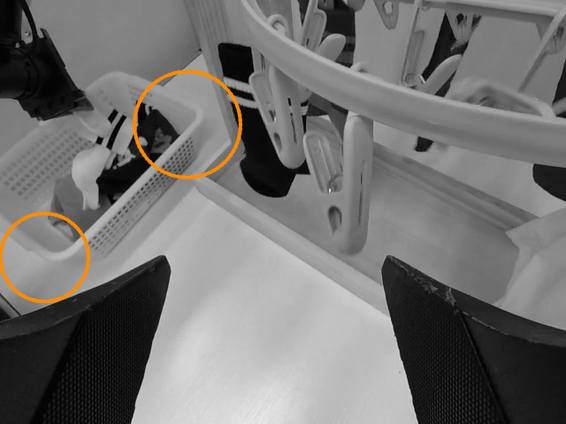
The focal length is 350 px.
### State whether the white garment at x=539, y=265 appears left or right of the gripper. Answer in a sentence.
Measured against the claw, the white garment at x=539, y=265 lies right.

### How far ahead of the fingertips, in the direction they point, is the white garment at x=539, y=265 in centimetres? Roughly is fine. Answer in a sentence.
Moving straight along its axis, the tool tip reaches the level of the white garment at x=539, y=265 after 14 cm.

